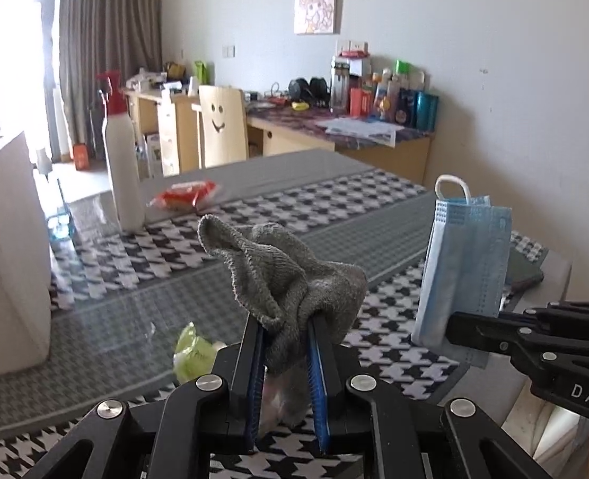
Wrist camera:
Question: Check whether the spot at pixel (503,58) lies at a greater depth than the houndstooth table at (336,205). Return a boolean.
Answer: true

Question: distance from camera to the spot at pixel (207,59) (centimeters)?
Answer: 233.5 cm

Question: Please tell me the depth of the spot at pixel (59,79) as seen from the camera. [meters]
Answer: 2.496 m

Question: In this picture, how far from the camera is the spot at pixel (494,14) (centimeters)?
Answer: 78.1 cm

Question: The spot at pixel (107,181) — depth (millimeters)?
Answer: 2470 mm

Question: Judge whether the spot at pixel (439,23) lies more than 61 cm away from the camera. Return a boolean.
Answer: true

